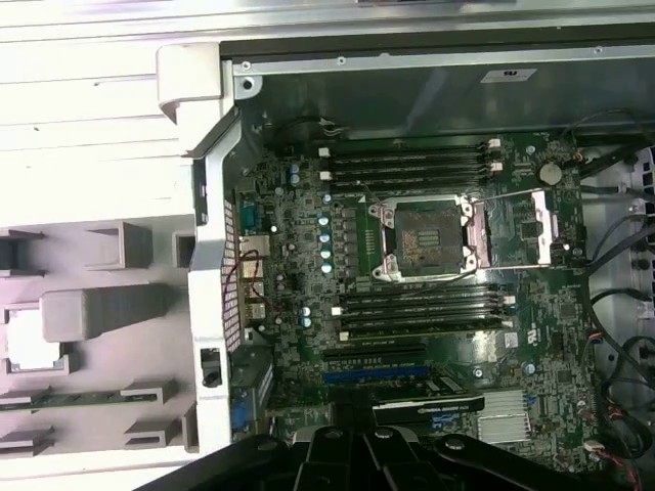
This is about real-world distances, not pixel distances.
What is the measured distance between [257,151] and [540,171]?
0.25 meters

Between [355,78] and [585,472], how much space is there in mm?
389

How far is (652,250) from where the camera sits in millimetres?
361

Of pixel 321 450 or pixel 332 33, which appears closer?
pixel 321 450

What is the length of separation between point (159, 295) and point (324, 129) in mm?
205

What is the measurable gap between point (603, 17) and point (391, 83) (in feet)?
0.98

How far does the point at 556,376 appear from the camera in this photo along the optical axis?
1.176ft

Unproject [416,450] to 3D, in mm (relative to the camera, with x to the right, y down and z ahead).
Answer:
(25, 54, 110)

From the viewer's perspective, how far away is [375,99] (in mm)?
272

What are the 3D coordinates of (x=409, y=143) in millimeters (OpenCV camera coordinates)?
(75, -97, 363)

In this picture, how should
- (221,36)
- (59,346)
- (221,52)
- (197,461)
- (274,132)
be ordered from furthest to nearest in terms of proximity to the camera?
(221,36), (59,346), (274,132), (221,52), (197,461)

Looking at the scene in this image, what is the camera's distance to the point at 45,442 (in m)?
0.35

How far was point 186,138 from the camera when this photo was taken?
0.21 metres

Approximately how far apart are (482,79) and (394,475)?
0.804ft

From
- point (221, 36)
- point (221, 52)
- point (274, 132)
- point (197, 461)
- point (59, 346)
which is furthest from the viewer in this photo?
point (221, 36)

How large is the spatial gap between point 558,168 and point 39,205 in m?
0.48

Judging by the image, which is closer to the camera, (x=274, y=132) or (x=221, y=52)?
(x=221, y=52)

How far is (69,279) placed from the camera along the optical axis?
1.197 feet

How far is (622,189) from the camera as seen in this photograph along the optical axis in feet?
1.25

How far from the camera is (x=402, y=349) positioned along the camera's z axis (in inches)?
14.00

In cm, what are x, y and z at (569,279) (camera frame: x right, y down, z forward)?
(22.0, 2.6, 36.2)

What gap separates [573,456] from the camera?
35.7 centimetres
